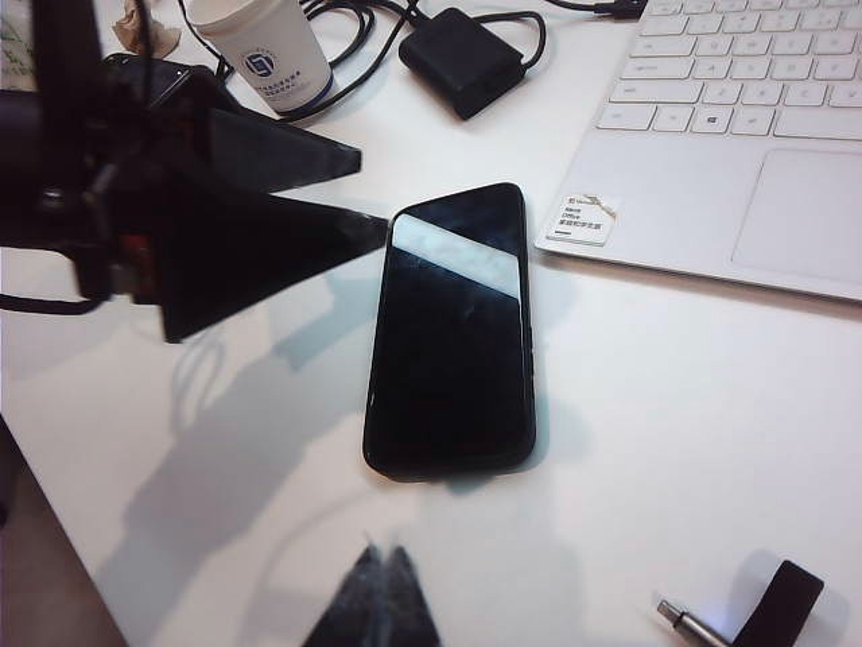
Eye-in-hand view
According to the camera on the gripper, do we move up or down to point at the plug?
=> down
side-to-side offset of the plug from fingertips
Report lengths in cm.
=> right by 9.0 centimetres
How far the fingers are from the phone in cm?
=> approx. 20.8 centimetres
